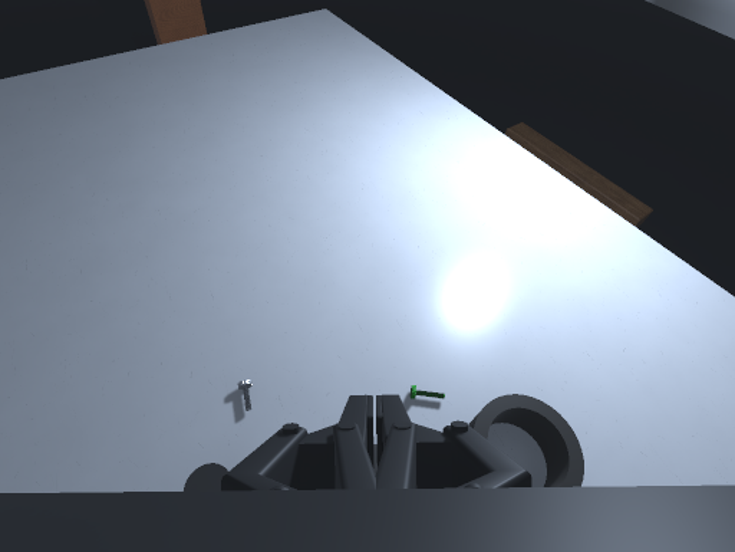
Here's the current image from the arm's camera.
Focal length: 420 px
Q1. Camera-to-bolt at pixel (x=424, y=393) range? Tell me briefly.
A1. Estimated at 44.9 cm.

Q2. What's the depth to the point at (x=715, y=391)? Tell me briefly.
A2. The depth is 49.1 cm.

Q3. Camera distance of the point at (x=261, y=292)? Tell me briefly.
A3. It's 51.8 cm away.

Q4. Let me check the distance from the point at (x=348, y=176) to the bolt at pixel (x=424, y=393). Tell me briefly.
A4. Close to 36.7 cm.

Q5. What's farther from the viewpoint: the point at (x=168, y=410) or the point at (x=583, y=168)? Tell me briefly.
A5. It's the point at (x=583, y=168).

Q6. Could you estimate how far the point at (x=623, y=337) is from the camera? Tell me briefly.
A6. The point at (x=623, y=337) sits about 52.5 cm away.

